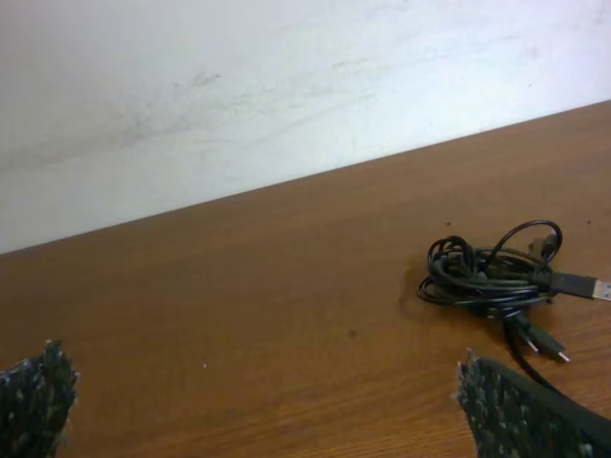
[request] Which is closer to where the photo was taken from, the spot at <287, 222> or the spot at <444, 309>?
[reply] the spot at <444, 309>
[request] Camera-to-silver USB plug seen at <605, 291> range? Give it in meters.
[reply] 0.327m
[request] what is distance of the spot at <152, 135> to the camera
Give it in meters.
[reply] 0.575m
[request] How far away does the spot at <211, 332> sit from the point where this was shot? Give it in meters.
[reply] 0.372m
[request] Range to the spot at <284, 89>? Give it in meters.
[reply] 0.573m
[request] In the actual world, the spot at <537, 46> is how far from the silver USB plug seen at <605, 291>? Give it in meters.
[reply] 0.415m
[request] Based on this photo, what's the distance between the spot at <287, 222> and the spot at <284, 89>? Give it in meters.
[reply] 0.191m
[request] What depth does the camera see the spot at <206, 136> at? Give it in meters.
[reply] 0.587m
